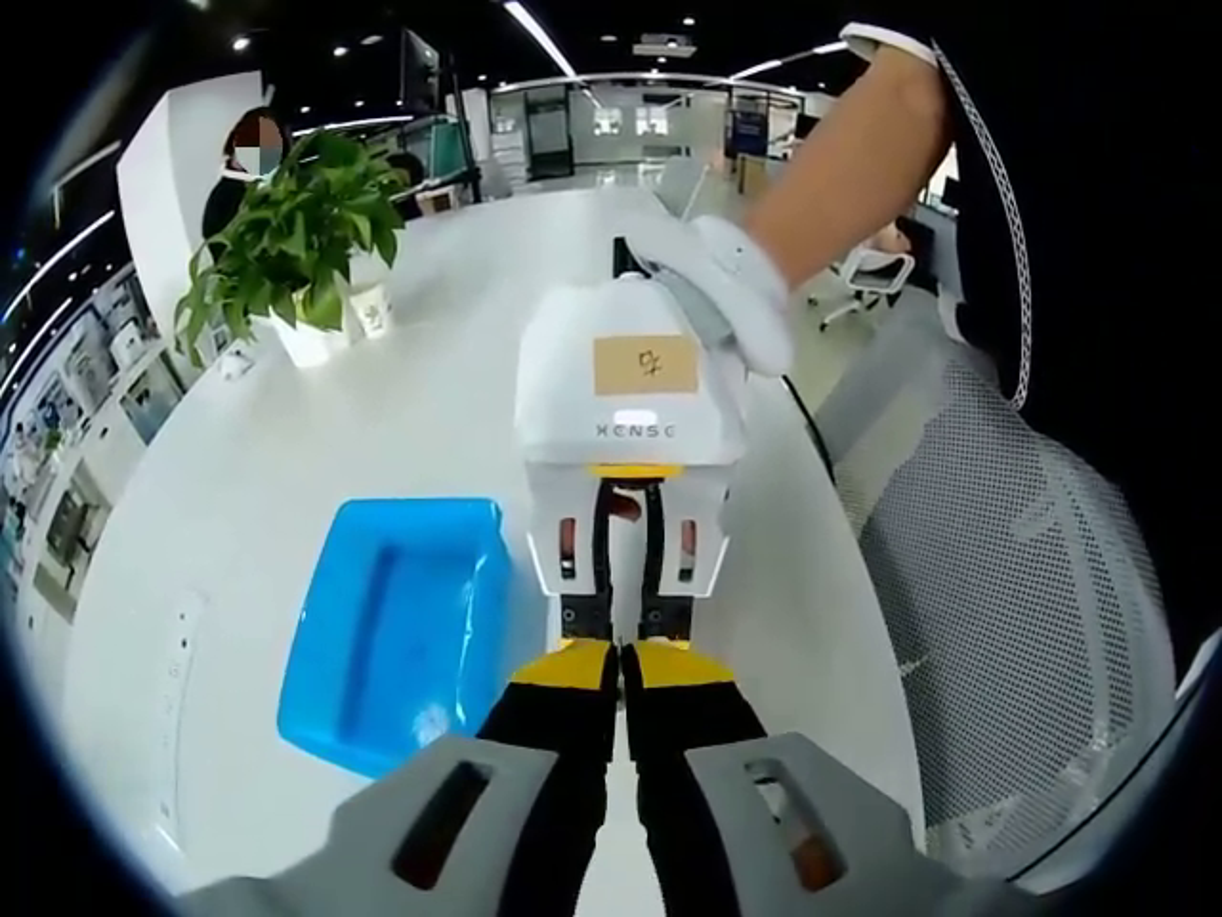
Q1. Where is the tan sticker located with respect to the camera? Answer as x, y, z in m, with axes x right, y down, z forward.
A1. [0.008, -0.023, 0.093]

